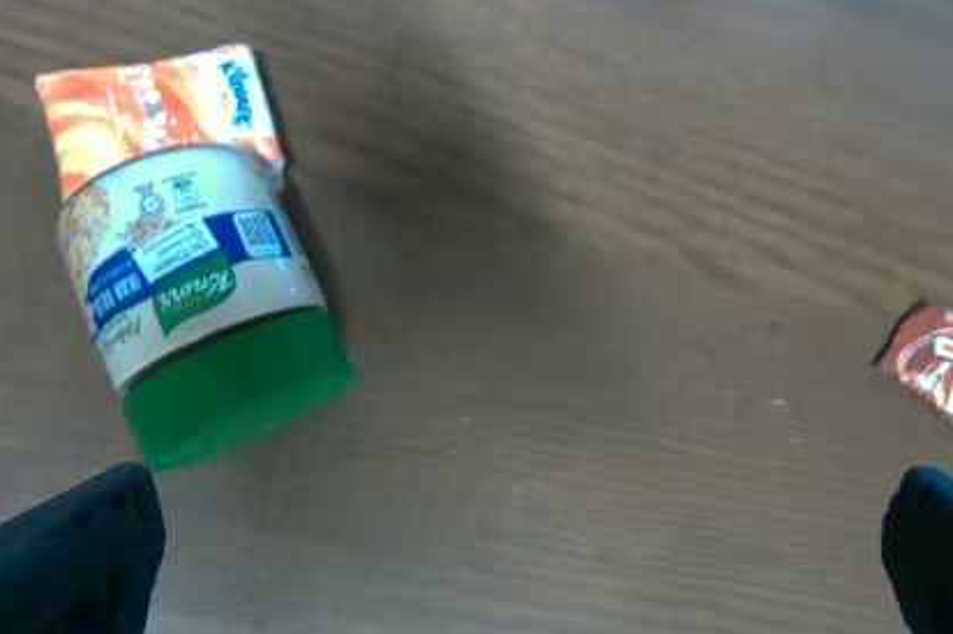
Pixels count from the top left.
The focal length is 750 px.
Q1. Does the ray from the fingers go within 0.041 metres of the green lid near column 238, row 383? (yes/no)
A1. no

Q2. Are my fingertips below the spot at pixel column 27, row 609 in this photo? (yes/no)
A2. no

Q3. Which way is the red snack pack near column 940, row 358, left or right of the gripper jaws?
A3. right

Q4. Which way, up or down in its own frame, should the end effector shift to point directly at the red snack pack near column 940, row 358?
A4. down

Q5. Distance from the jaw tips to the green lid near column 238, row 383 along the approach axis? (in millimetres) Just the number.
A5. 100

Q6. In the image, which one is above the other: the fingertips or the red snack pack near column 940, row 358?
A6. the red snack pack near column 940, row 358

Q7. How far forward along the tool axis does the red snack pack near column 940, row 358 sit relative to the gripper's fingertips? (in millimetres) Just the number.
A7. 223

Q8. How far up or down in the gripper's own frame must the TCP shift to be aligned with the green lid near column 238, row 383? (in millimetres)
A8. 55 down

